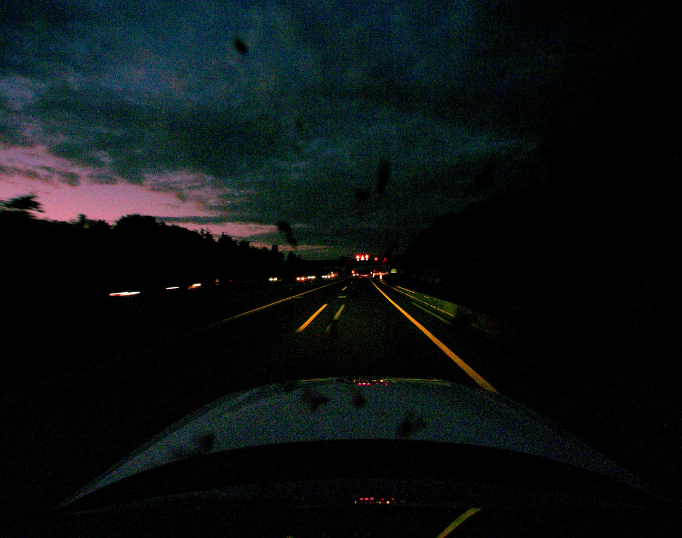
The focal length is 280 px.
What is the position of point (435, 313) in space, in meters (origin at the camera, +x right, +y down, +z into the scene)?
(3.41, 1.61, 9.82)

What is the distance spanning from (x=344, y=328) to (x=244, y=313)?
515cm

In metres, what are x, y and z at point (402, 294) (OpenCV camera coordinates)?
(4.19, 1.73, 18.40)

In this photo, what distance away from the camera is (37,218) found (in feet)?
124

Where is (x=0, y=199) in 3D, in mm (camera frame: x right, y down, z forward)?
(-42726, -8562, 37293)

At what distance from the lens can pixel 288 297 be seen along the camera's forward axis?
18.6 m

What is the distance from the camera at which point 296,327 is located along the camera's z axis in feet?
26.4

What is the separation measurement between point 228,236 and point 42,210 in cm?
4105

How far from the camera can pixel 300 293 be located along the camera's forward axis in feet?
72.0

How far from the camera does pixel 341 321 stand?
29.0ft

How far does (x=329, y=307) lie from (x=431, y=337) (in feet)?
23.3

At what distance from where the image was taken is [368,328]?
7.53 metres

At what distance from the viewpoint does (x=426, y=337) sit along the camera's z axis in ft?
20.9

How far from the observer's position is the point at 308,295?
2001 cm

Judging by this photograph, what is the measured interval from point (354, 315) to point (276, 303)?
6.21 metres

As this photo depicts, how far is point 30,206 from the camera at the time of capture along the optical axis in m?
37.2

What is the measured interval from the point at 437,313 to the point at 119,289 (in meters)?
43.6
